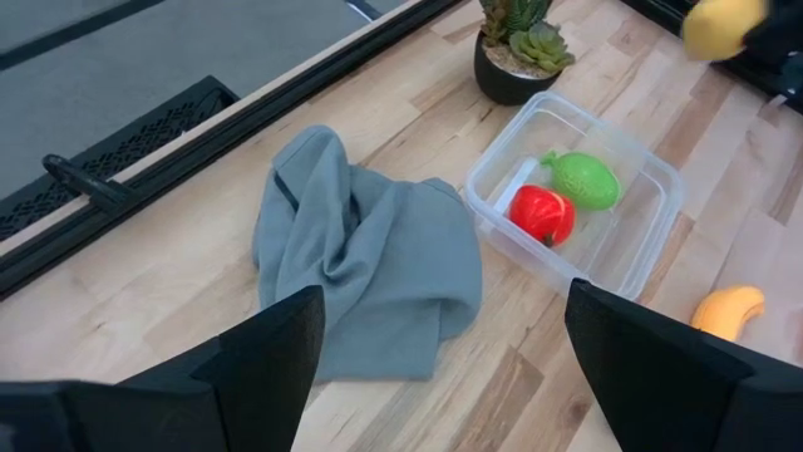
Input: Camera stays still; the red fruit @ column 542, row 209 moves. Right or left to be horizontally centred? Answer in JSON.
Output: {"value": "left"}
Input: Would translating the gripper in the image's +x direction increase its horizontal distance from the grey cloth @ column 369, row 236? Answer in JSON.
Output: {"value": true}
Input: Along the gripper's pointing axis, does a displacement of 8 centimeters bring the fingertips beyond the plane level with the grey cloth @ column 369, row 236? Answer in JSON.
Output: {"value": false}
